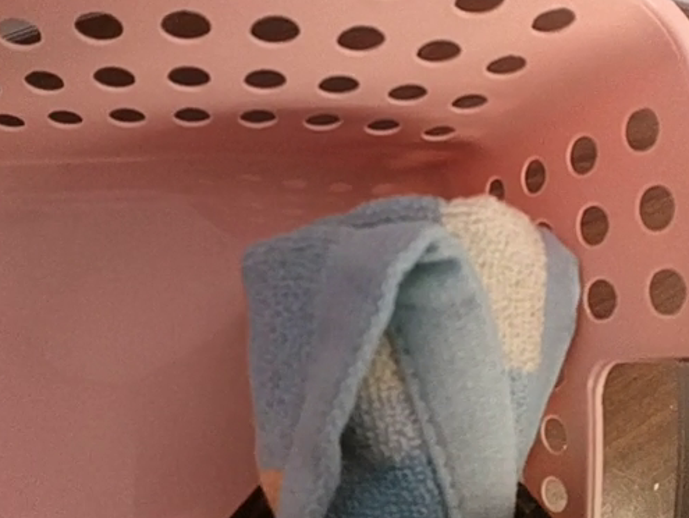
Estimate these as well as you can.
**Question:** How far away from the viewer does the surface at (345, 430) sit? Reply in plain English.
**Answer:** The surface at (345, 430) is at a depth of 6.1 cm.

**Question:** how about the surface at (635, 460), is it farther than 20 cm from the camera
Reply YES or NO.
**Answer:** NO.

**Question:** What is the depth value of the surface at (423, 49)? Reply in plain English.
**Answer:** Relative to the camera, the surface at (423, 49) sits at a depth of 7.8 cm.

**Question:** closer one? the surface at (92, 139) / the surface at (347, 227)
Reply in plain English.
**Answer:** Checking the surface at (92, 139) against the surface at (347, 227), the one with less depth is the surface at (347, 227).

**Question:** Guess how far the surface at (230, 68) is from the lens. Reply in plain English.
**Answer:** Measured from the camera, the surface at (230, 68) is 8.1 cm away.

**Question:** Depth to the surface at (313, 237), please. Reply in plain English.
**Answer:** The z-distance from the camera to the surface at (313, 237) is 7.1 cm.

